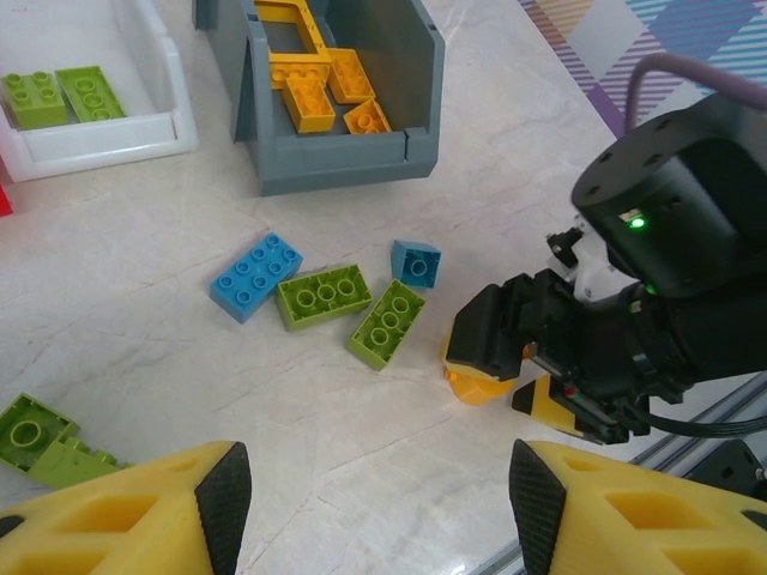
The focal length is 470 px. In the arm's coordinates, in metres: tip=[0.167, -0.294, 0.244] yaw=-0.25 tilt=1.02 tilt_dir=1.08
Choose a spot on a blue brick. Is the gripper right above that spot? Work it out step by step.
Blue brick: at (255, 276)
Going straight down, the gripper lands at: (242, 528)
Error right in the picture ~ -0.013 m (as if seen from straight overhead; perspective puts the point's pixel right of the landing spot)
Error up in the picture ~ 0.158 m
Picture right, in the arm's axes = (cos(yaw), sin(yaw)) = (cos(-0.25), sin(-0.25)) = (0.969, -0.247)
Picture up, in the arm's axes = (-sin(yaw), cos(yaw)) = (0.247, 0.969)
Move = error right * picture right + error up * picture up = -0.013 * (0.969, -0.247) + 0.158 * (0.247, 0.969) = (0.026, 0.156) m
Goal = tip + move = (0.167, -0.294) + (0.026, 0.156) = (0.193, -0.138) m
Distance to move = sqrt(0.026**2 + 0.156**2) = 0.158 m
Lined up (within 0.02 m)? 0.158 >= 0.02, so no
